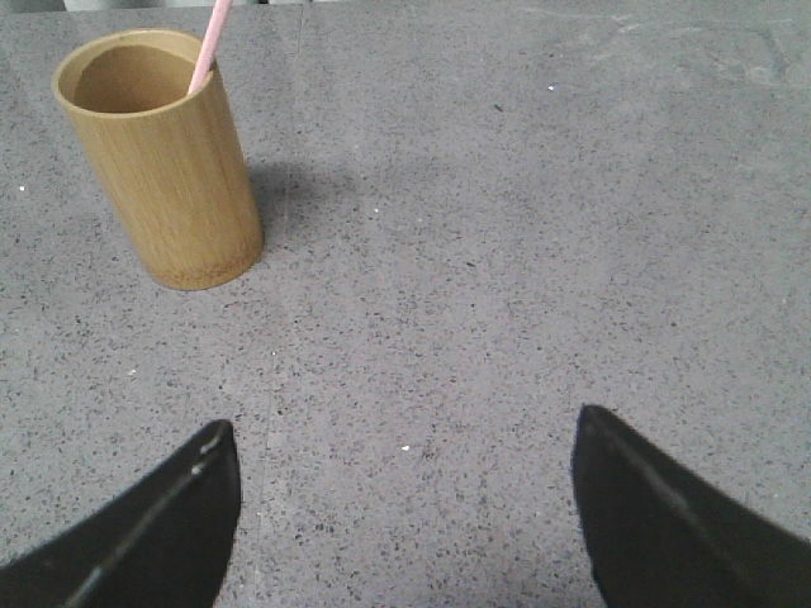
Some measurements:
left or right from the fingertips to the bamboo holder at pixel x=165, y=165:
left
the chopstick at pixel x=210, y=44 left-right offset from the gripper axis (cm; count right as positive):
-10
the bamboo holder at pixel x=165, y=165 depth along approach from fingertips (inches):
8
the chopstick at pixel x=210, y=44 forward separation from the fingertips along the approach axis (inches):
9
